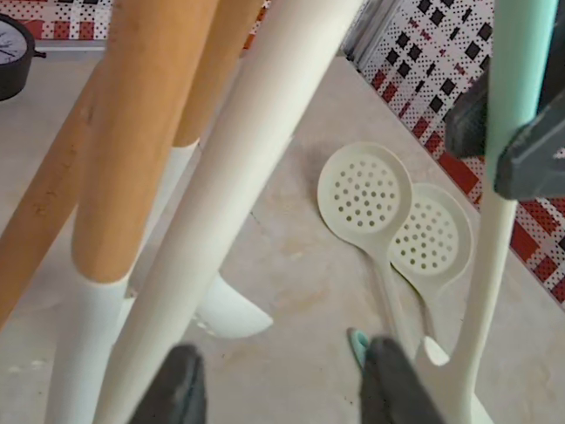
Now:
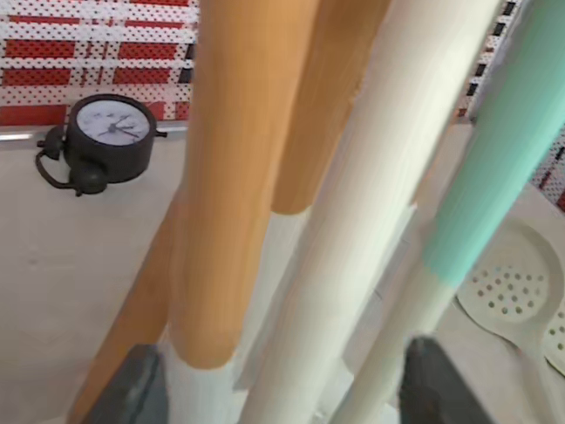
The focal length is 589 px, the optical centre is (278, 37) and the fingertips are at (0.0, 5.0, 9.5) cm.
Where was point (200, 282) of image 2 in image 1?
[103, 210]
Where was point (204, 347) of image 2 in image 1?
[103, 266]
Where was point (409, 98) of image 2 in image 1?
[295, 60]
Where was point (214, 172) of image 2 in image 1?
[124, 115]
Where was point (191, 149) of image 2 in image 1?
[97, 90]
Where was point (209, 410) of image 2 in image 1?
[101, 316]
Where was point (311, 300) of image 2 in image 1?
[199, 224]
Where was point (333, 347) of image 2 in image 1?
[214, 263]
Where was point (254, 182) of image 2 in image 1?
[159, 125]
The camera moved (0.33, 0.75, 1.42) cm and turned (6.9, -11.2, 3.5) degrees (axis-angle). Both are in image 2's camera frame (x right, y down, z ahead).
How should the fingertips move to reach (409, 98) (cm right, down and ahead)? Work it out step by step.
In image 1: (295, 60)
Lens distortion: small, but non-square pixels can throw off triangulation
Estimated depth ≈ 11.2 cm
Right of the camera = (x - centre x) · depth / focal length = (409 - 278) · 11.2 / 589 = 2.5 cm
Down from the camera = (y - centre y) · depth / focal length = (98 - 37) · 11.2 / 589 = 1.2 cm
From the fingertips = (right, down, depth) - fingertips = (2.5, 1.2, 11.2) - (0.0, 5.0, 9.5) = (2.5, -3.8, 1.7) cm
Between the fingers? no
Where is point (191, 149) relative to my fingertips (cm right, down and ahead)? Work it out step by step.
In image 1: (97, 90)
Lens distortion: small
With the camera's turn undone = (97, 90) rotated by (-6.9, 11.2, -3.5) degrees = (221, 167)
Shift in x = 221 - 191 = 30 px
Pixels from centre = 221 - 278 = -57 px
Depth = (focal length · move right - pixels from centre · move ahead) / shift = (589 · 0.33 - (-57) · 1.42) / 30 = (194.37 - (-80.94)) / 30 = 275.31 / 30 = 9.2 cm
Right of the camera ≈ -1.4 cm
Down from the camera ≈ 1.6 cm
From the fingertips = (right, down, depth) - fingertips = (-1.4, 1.6, 9.2) - (0.0, 5.0, 9.5) = (-1.4, -3.4, -0.3) cm
Between the fingers? no
